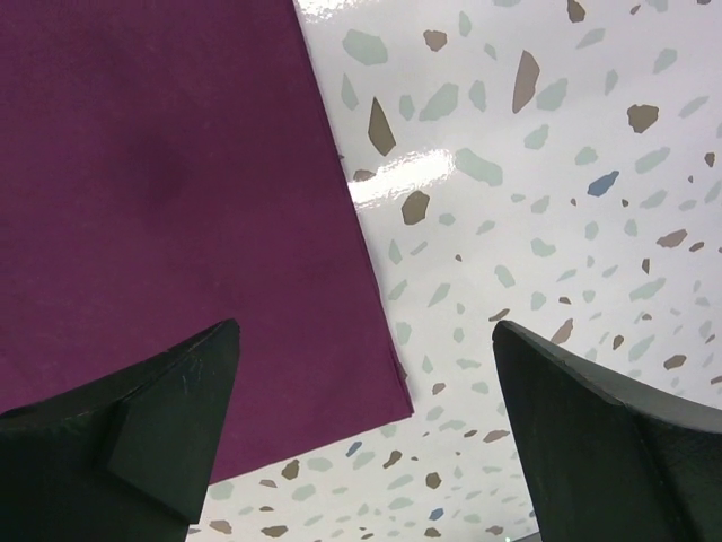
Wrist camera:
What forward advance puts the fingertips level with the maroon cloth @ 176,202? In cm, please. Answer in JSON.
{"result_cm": 7.6}
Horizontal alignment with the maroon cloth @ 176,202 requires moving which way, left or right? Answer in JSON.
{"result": "left"}
